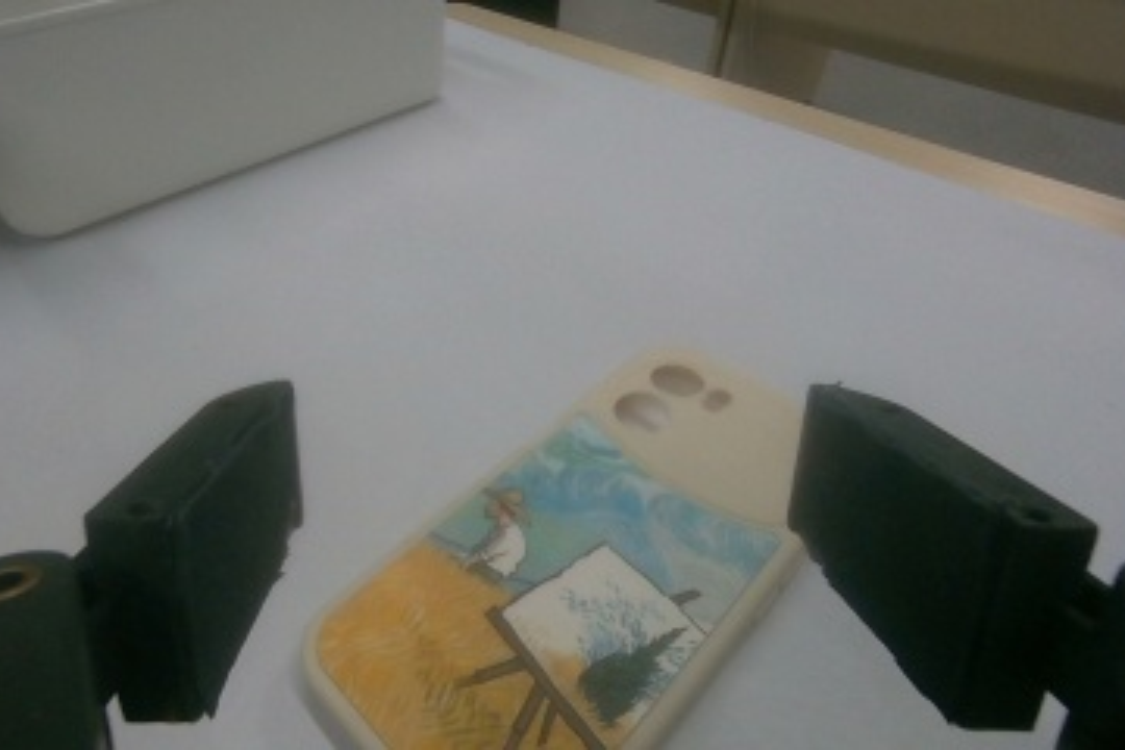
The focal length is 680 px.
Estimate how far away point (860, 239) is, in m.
0.325
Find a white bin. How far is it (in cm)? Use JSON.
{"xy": [104, 101], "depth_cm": 30.3}
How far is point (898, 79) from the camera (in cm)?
209.8
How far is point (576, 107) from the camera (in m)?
0.437
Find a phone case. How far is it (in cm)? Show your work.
Pixel: (542, 629)
Edge pixels: (491, 476), (682, 707)
Size in the image = √((682 − 491)² + (707 − 476)²) = 300 px
True size ≈ 8.0 cm
Depth = focal length × true size ÷ size in the image = 680 × 8.0 ÷ 300 = 18.1 cm
